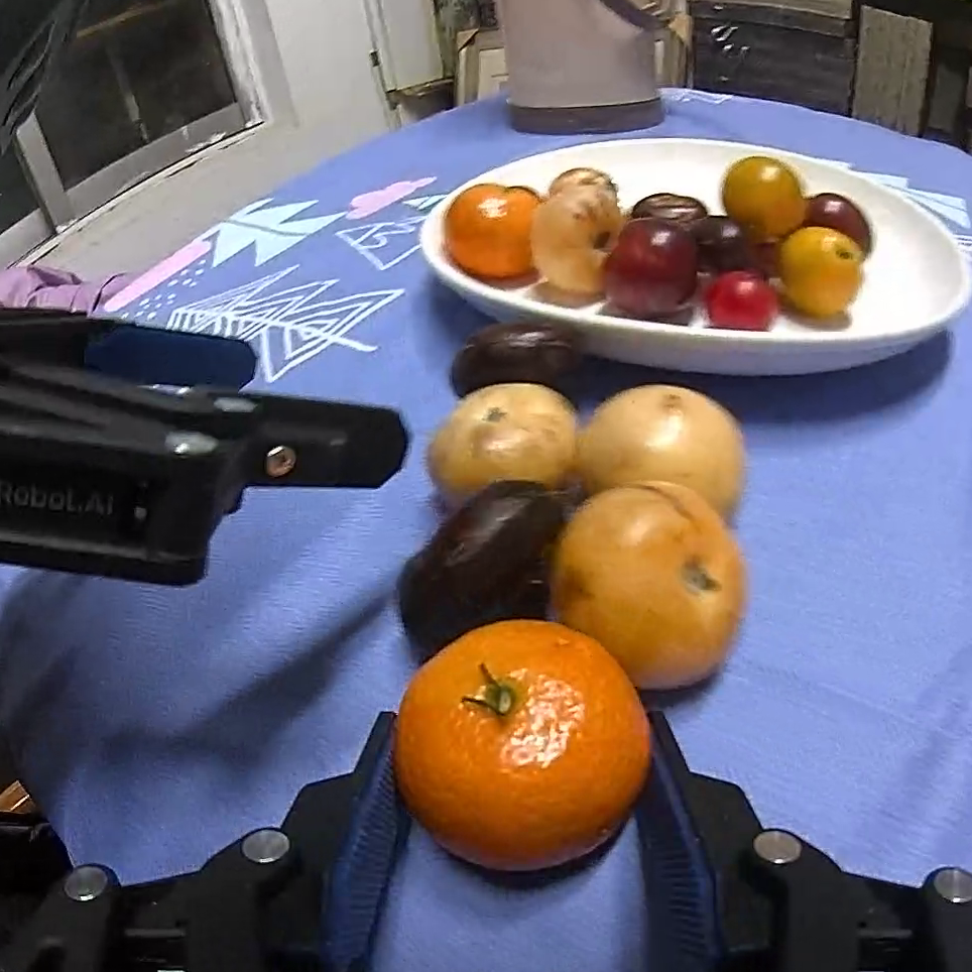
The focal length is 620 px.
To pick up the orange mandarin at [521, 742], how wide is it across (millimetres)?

43 mm

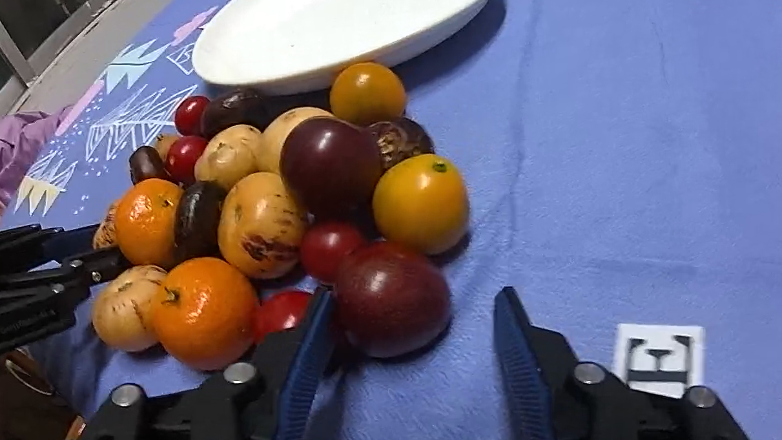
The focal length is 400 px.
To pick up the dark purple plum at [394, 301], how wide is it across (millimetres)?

37 mm

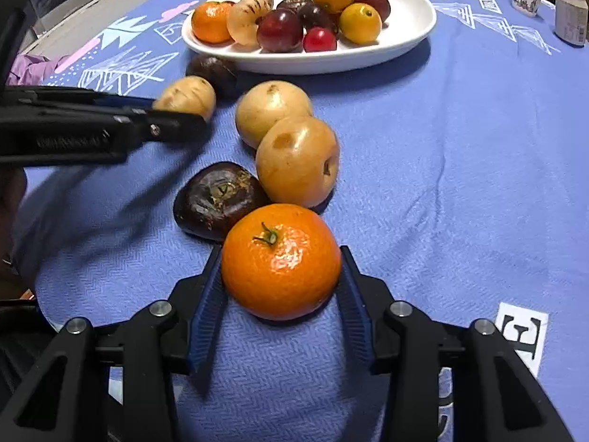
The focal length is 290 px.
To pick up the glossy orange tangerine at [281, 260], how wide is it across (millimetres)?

43 mm

